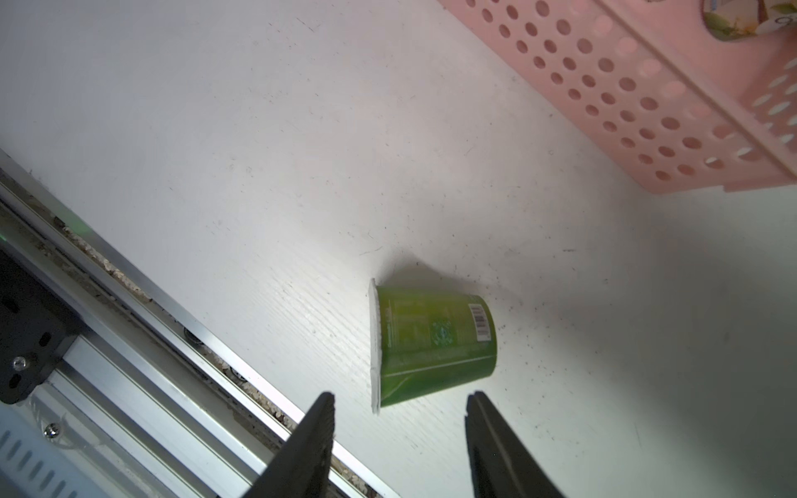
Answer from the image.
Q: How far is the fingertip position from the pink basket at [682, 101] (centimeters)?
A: About 18.7 centimeters
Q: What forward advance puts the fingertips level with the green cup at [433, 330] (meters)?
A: About 0.051 meters
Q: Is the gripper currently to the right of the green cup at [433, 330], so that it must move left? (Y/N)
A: N
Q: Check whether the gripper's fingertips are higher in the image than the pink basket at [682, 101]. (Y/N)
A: N
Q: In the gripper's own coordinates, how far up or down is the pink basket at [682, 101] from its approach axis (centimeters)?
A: 8.6 centimeters up
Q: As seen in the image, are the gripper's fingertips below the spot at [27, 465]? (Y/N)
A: N
